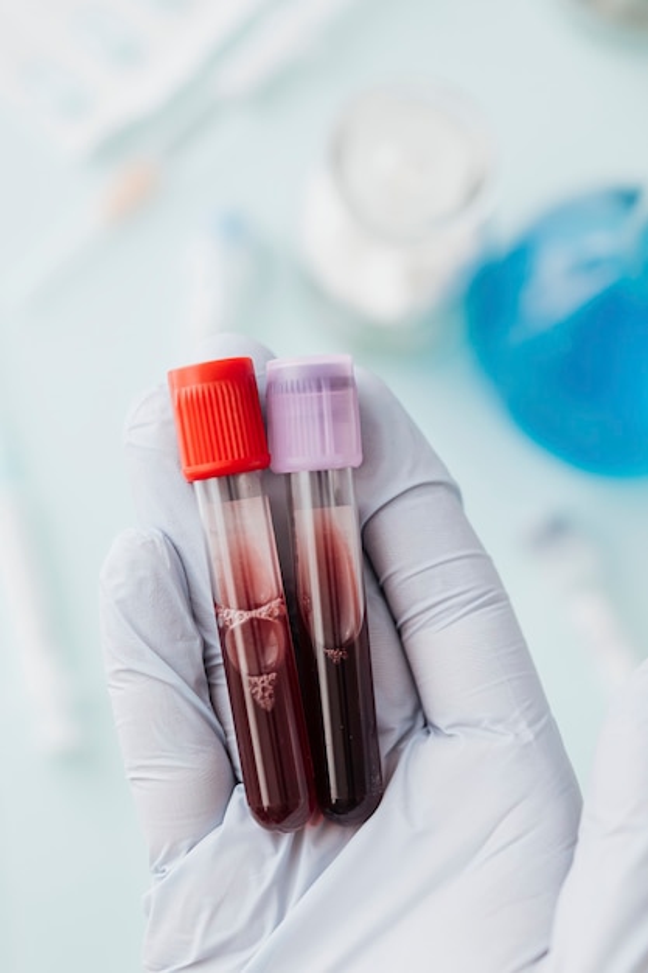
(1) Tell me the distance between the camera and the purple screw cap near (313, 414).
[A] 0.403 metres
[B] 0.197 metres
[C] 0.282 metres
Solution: C
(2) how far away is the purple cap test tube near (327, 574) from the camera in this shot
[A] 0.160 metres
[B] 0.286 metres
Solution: B
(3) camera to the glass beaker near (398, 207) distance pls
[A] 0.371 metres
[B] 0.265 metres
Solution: A
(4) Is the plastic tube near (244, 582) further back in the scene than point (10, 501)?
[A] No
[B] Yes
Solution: A
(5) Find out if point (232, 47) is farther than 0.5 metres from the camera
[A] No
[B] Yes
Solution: A
